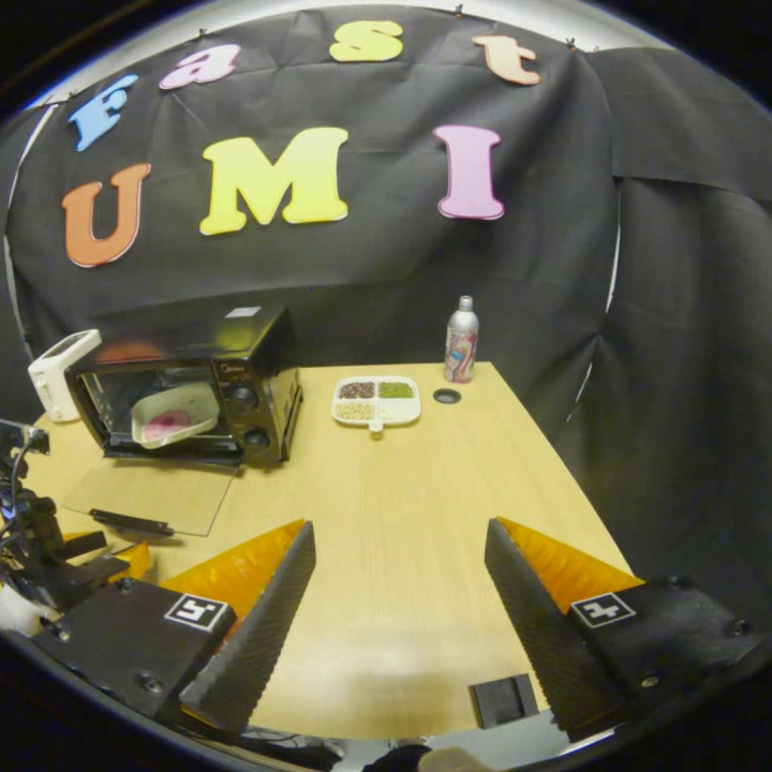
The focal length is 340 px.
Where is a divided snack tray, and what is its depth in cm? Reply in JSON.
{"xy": [360, 409], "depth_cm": 59.2}
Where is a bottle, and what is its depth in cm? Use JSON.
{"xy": [460, 346], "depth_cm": 66.3}
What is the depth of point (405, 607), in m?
0.283
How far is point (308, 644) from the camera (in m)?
0.235
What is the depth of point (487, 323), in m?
0.819
